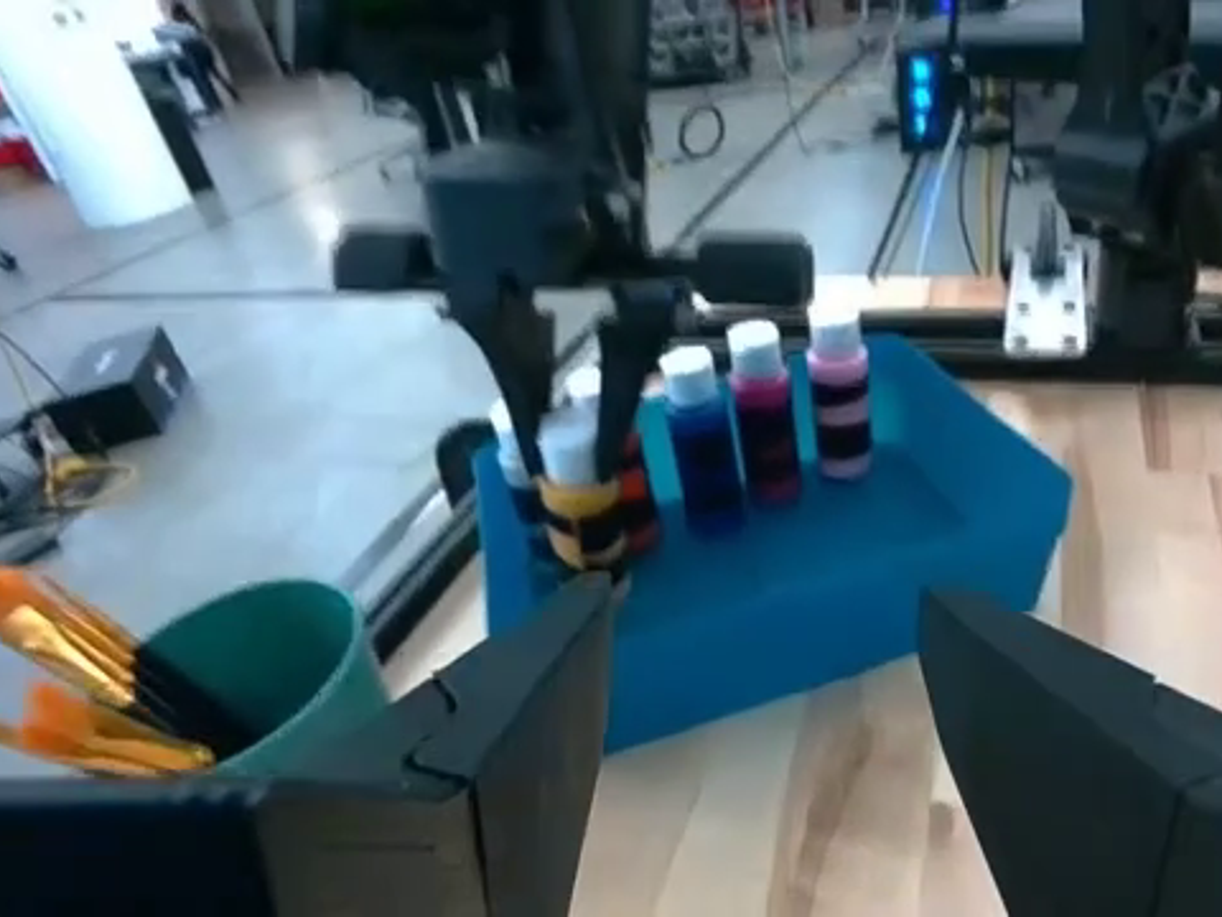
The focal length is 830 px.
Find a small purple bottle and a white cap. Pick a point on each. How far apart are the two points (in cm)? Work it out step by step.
Small purple bottle: at (841, 390), depth ~ 44.8 cm
White cap: at (754, 334), depth ~ 43.8 cm
Offset in the image plane ~ 5.6 cm
Depth offset = 44.8 - 43.8 = 1.0 cm
Straight-line distance = sqrt(offset in the image plane**2 + depth offset**2) = sqrt(5.6**2 + 1.0**2) = 5.7 cm
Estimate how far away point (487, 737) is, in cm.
6.4
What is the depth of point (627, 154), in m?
0.315
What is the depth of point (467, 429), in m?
0.536
